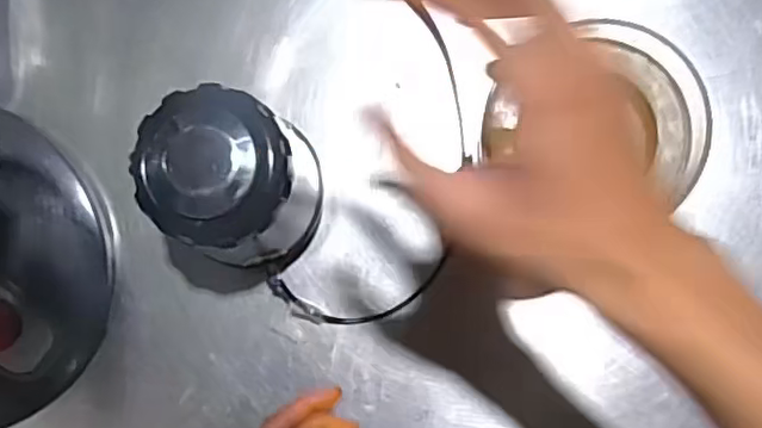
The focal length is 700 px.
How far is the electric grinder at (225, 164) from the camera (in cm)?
48.1
